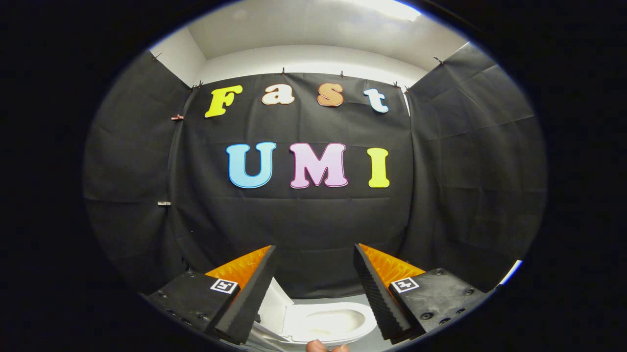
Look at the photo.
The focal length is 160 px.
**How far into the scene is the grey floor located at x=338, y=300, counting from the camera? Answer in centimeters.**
102.4 centimetres

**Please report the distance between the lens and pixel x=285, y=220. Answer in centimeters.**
97.1 centimetres

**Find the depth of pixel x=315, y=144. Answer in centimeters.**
107.1 centimetres

